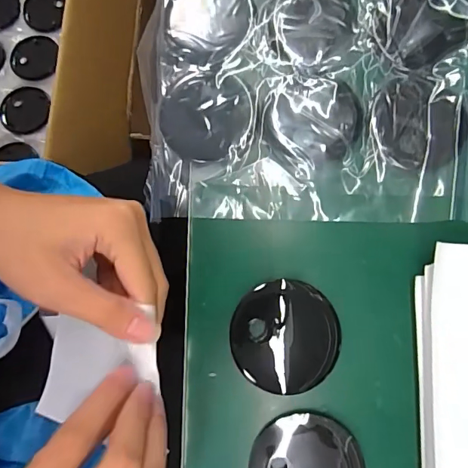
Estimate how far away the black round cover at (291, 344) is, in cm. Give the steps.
Edge pixels: (283, 278), (283, 395)
Real size ~ 8.4 cm
Size in the image = 395 - 278 = 117 px
Focal length ~ 430 px
Distance from the camera = focal length * real size / size in the image = 430 * 8.4 / 117 = 30.9 cm
